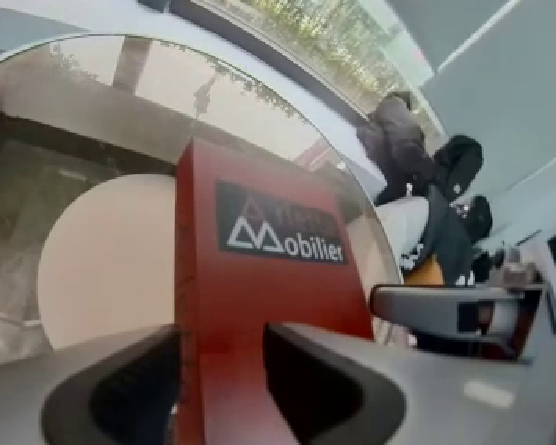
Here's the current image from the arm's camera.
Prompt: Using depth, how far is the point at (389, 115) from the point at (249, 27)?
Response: It's about 59.1 cm.

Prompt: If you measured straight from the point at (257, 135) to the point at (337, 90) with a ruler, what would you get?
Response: ~66.7 cm

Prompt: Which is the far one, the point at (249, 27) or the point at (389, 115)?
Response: The point at (389, 115).

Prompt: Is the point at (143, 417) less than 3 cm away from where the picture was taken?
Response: no

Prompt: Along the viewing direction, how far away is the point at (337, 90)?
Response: It's about 87.7 cm away.

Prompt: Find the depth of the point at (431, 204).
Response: The point at (431, 204) sits about 89.3 cm away.

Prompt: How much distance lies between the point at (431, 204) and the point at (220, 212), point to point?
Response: They're about 98.7 cm apart.

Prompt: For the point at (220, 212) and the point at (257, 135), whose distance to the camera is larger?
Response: The more distant is the point at (257, 135).

